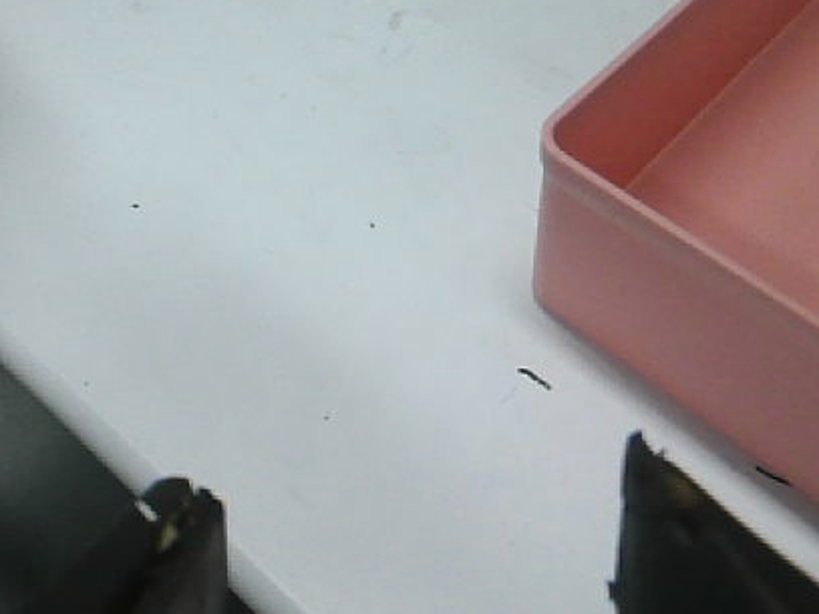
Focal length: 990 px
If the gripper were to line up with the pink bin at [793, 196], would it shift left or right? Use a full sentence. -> For alignment with the pink bin at [793, 196], the direction of travel is right.
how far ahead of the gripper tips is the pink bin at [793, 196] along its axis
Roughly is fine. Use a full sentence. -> In the pointing direction, the distance still to close between the jaws and the pink bin at [793, 196] is 34 cm.
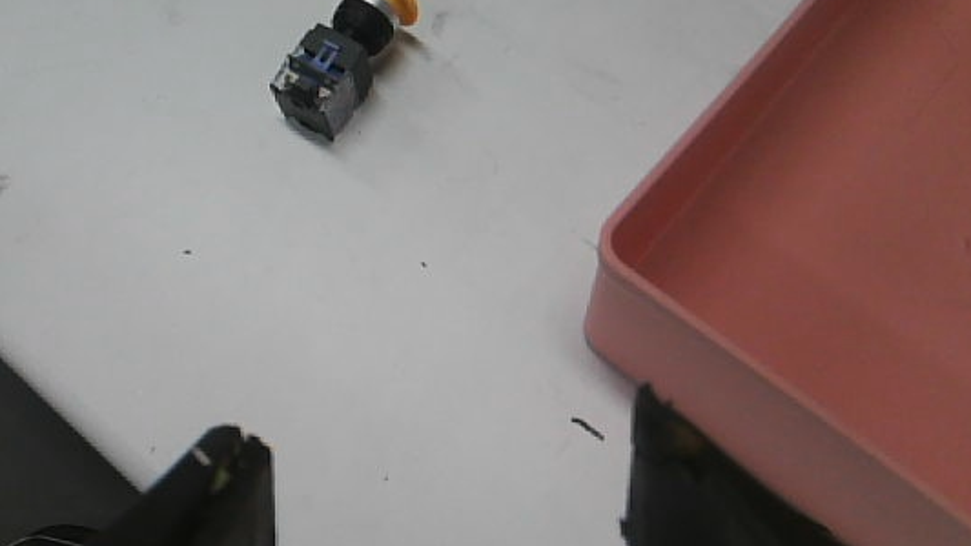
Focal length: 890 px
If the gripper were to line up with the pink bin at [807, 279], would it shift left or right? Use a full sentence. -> For alignment with the pink bin at [807, 279], the direction of travel is right.
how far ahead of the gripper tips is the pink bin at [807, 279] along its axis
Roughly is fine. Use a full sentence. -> In the pointing direction, the distance still to close between the jaws and the pink bin at [807, 279] is 27 cm.
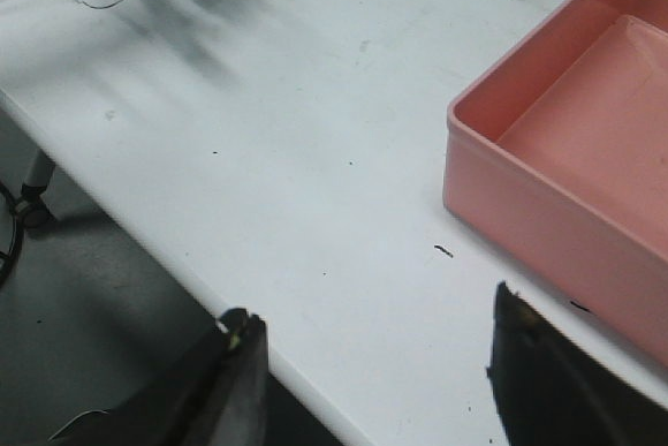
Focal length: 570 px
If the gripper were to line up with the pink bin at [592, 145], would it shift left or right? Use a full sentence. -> For alignment with the pink bin at [592, 145], the direction of travel is right.
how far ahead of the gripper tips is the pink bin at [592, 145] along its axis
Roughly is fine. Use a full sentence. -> In the pointing direction, the distance still to close between the jaws and the pink bin at [592, 145] is 34 cm.
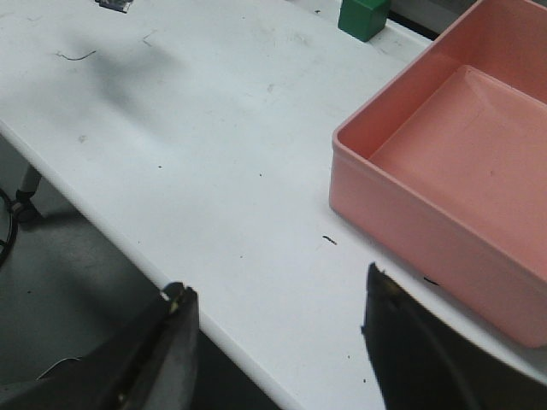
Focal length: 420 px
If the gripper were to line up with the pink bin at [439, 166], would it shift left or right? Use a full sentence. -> For alignment with the pink bin at [439, 166], the direction of travel is right.
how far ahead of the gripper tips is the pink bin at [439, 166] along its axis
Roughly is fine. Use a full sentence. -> In the pointing direction, the distance still to close between the jaws and the pink bin at [439, 166] is 34 cm.
